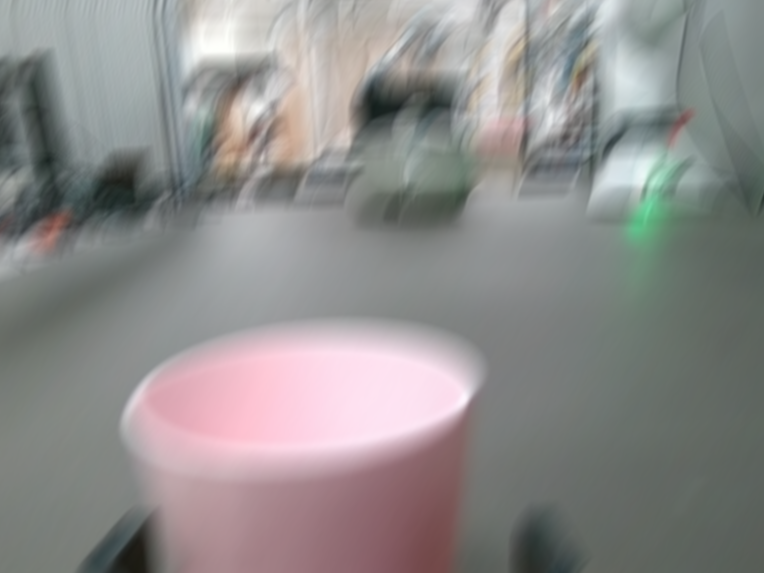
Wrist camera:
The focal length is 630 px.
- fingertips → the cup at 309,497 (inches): 3
